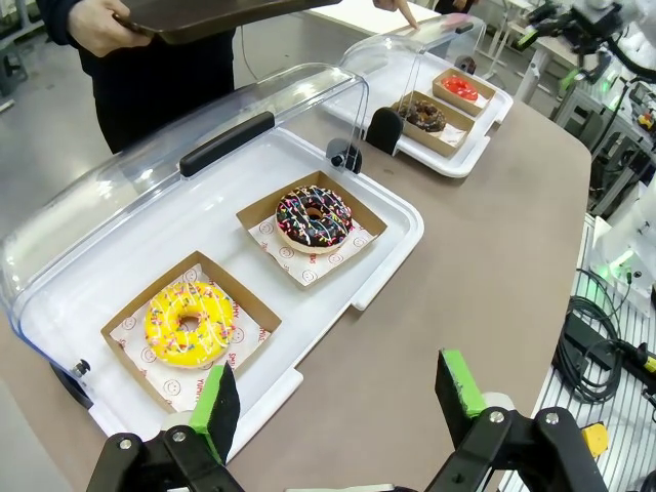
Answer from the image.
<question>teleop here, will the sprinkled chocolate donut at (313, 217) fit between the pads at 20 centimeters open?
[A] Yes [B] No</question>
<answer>[A] Yes</answer>
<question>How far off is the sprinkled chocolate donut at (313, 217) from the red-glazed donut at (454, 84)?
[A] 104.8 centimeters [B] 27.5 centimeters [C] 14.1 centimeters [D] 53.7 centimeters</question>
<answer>[D] 53.7 centimeters</answer>
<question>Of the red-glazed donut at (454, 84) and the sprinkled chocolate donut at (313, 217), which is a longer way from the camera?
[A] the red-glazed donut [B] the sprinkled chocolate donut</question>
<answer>[A] the red-glazed donut</answer>
